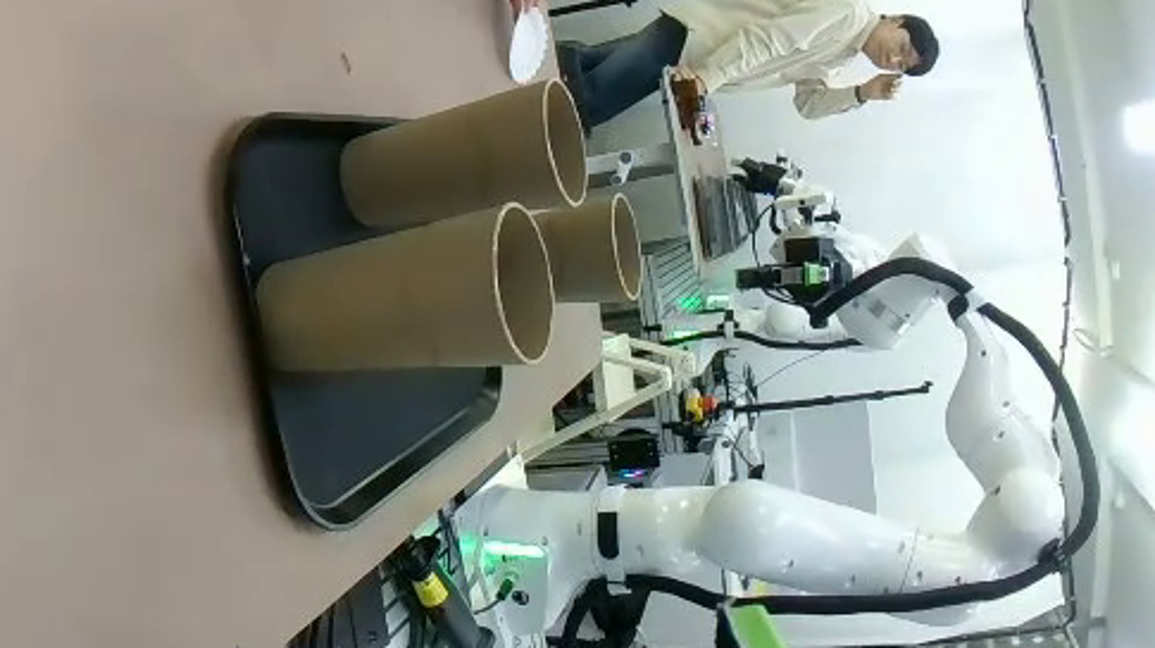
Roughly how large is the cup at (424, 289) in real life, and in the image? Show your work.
Actual size ≈ 16.2 cm
Edges: (257, 300), (550, 282)
Apparent size = sqrt((550 - 257)^2 + (300 - 282)^2) = 294 px
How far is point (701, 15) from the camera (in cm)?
221.6
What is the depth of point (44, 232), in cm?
33.5
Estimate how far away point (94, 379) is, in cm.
35.7
